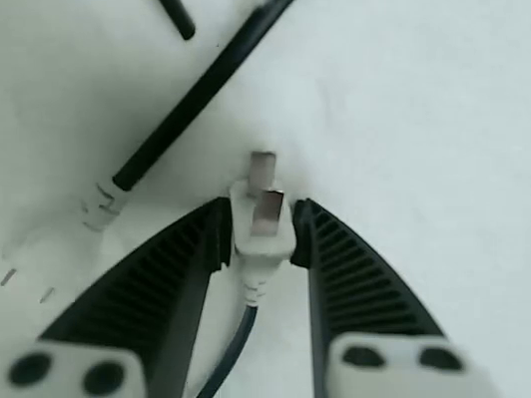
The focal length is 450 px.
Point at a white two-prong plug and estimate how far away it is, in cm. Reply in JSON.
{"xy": [263, 218], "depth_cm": 11.3}
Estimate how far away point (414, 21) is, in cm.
9.7
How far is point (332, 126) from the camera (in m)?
0.113
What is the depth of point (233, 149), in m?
0.118
